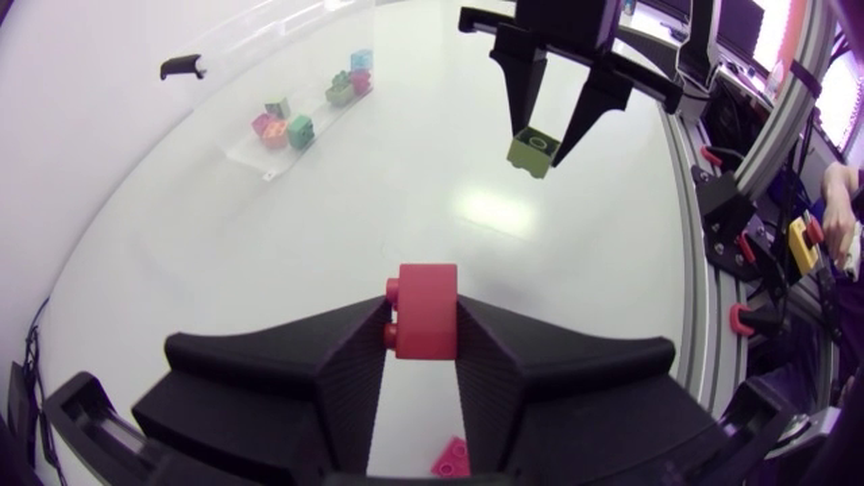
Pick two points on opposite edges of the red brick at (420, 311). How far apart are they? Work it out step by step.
True span ≈ 3.2 cm
Edges: (420, 263), (420, 359)
Apparent span = 359 - 263 = 96 px
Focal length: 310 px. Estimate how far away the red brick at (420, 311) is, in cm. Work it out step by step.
Distance = focal length · true span / apparent span = 310 · 3.2 / 96 = 10.3 cm
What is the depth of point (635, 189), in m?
0.31
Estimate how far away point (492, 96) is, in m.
0.44
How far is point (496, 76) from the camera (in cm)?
47.9
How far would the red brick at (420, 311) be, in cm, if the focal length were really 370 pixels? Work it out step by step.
Distance = focal length · true span / apparent span = 370 · 3.2 / 96 = 12.3 cm
